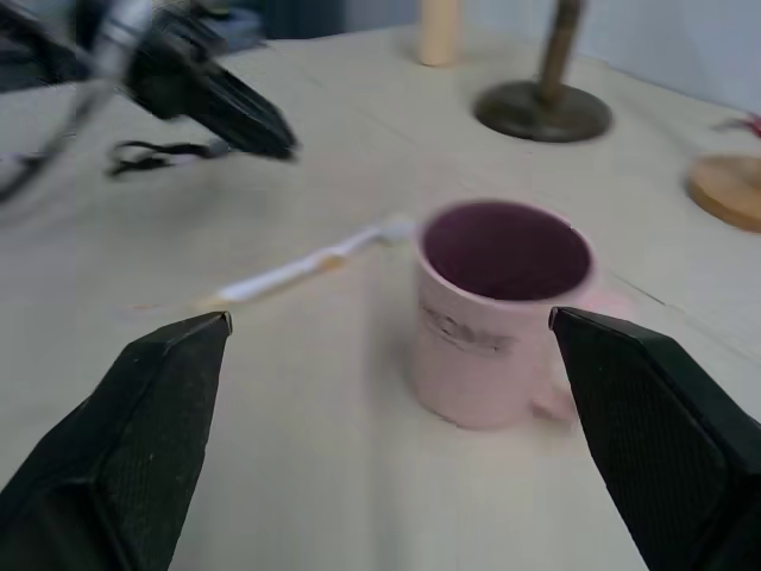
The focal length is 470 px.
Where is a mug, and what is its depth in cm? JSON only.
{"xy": [490, 314], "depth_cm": 18.4}
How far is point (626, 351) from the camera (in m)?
0.08
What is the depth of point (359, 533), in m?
0.21
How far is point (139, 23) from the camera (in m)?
0.23
